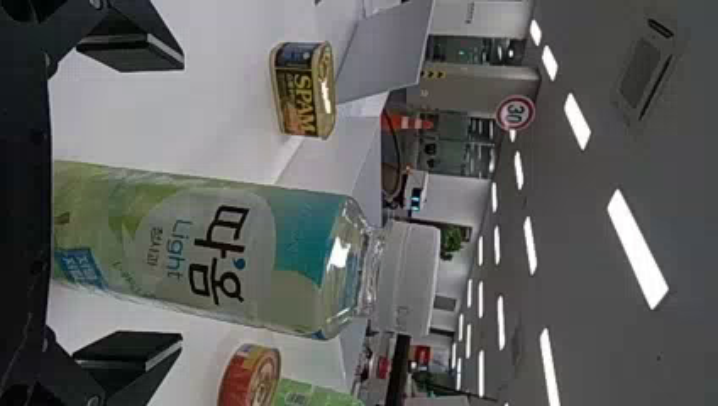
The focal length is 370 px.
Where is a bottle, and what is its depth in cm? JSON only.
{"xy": [248, 254], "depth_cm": 12.2}
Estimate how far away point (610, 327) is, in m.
3.419
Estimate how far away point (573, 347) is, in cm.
406.4
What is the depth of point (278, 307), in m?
0.121
